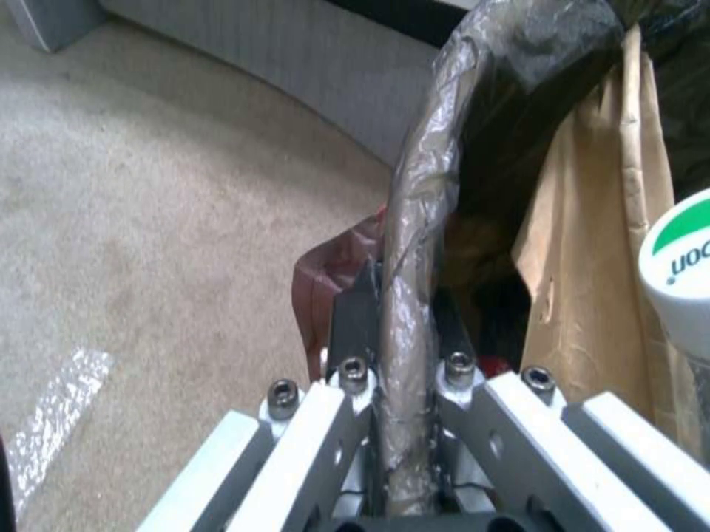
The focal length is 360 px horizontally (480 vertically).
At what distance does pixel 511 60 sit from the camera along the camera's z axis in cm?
13.0

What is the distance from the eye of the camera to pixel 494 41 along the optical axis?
12.7cm

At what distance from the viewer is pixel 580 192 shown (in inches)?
6.25

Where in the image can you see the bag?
(591, 244)

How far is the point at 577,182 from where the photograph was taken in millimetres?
159

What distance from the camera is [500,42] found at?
5.04 inches
